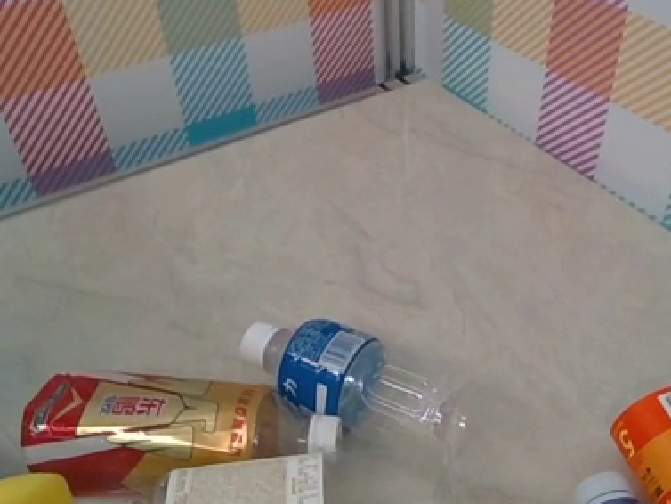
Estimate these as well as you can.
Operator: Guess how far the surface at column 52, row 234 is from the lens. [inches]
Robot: Approx. 26.4 in.
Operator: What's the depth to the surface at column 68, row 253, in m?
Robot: Approx. 0.644 m.
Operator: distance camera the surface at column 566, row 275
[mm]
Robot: Approx. 568 mm.
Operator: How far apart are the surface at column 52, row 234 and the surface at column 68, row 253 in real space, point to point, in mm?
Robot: Approx. 39 mm.
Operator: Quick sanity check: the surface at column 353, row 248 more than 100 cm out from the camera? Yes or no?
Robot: No.
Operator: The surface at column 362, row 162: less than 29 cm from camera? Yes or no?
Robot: No.
